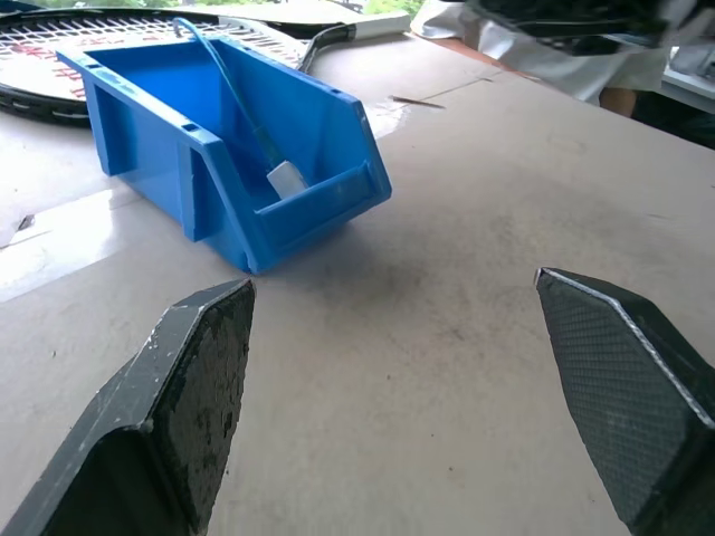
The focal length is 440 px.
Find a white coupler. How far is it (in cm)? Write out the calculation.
Position in the image: (285, 179)
Opposite edges: (274, 188), (299, 173)
Apparent size = sqrt((299 - 274)^2 + (188 - 173)^2) = 29 px
Physical size: about 1.8 cm
Depth = focal length * physical size / apparent size = 440 * 1.8 / 29 = 27.3 cm
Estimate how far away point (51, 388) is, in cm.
16.6
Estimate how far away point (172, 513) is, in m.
0.07
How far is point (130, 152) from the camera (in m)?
0.24
